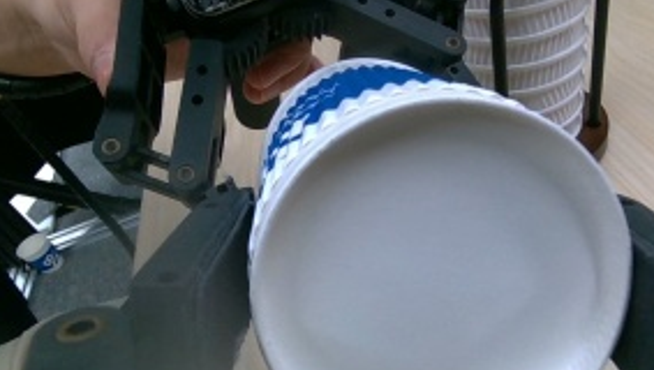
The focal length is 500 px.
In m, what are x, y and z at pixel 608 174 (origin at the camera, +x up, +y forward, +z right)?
(0.006, 0.275, 0.161)

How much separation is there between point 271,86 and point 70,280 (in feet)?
4.528

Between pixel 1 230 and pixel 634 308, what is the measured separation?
1633 mm

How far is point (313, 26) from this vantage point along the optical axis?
0.176 metres

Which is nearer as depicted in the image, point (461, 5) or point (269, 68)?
point (461, 5)

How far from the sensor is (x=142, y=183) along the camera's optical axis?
0.514ft

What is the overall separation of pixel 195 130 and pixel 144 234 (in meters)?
0.228

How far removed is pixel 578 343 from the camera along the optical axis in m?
0.076

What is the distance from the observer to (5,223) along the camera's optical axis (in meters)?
1.424

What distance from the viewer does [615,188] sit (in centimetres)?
26.6

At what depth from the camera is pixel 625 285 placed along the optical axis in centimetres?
7.3

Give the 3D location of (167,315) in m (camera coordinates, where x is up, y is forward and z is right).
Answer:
(-0.017, 0.067, -0.021)

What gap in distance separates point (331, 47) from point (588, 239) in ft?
1.421

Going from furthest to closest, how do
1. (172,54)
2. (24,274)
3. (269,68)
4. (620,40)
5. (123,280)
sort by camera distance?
(24,274), (123,280), (620,40), (269,68), (172,54)

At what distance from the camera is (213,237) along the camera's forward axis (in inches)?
3.11

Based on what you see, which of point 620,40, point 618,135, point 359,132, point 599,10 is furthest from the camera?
point 620,40

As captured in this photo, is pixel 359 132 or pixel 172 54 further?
pixel 172 54

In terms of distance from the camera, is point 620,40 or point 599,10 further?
point 620,40

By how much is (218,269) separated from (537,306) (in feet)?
0.159

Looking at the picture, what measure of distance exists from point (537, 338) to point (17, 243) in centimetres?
163.1

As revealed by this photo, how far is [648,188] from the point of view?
10.22 inches

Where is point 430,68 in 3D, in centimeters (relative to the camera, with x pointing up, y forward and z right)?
(4.0, 16.9, 3.6)

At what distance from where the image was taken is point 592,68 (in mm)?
266
